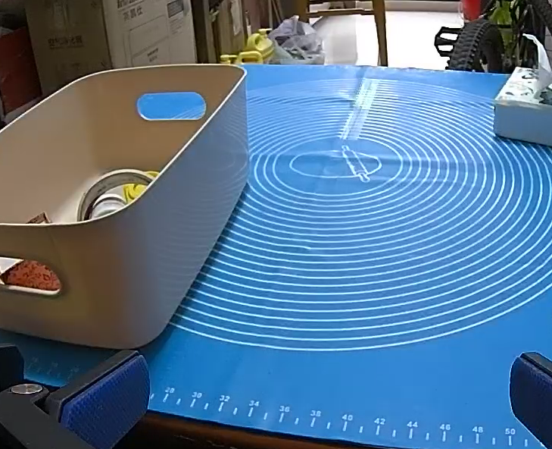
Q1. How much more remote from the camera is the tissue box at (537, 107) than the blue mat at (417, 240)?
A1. about 10.7 centimetres

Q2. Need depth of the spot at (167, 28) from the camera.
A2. about 137.0 centimetres

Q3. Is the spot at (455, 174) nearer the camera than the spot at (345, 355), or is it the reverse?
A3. the spot at (345, 355)

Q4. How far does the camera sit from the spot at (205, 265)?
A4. about 47.2 centimetres

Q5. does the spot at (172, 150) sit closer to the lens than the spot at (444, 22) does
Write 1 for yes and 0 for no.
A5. 1

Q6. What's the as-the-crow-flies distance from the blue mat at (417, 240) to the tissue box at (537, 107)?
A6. about 24.8 centimetres

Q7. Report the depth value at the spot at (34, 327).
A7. about 39.6 centimetres

